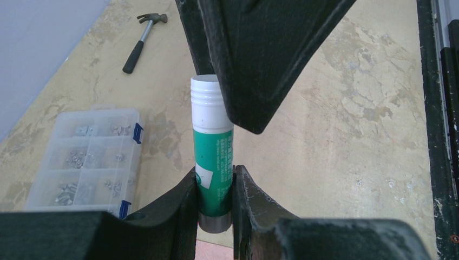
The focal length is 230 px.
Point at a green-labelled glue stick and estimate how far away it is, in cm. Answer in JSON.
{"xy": [212, 124], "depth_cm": 10.0}
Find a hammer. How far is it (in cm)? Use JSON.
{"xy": [153, 18], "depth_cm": 52.0}
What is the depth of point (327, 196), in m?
0.334
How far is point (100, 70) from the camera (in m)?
0.476
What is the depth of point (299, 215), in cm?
32.5
